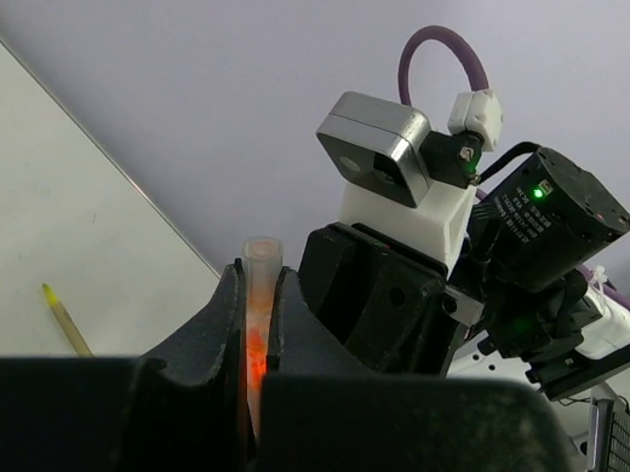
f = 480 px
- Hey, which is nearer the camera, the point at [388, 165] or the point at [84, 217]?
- the point at [388, 165]
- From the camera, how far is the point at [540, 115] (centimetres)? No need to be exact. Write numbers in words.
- sixty-eight centimetres
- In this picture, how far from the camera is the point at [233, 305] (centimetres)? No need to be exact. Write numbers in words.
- eleven centimetres
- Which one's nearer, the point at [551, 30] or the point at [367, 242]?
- the point at [367, 242]
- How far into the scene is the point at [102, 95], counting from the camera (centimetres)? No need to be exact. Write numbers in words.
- seventy-two centimetres
